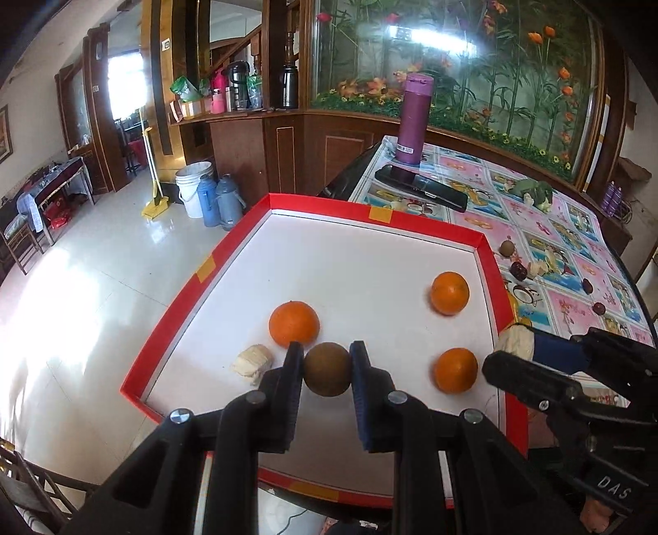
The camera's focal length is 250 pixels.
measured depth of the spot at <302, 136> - 1.330 meters
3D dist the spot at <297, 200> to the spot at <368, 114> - 1.232 meters
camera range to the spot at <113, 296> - 1.139 meters
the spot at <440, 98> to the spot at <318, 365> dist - 1.525 meters
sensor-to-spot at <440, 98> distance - 1.005 meters
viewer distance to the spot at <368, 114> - 1.152 meters
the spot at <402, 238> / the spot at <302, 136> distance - 1.367 meters
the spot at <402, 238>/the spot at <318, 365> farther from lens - the spot at <402, 238>
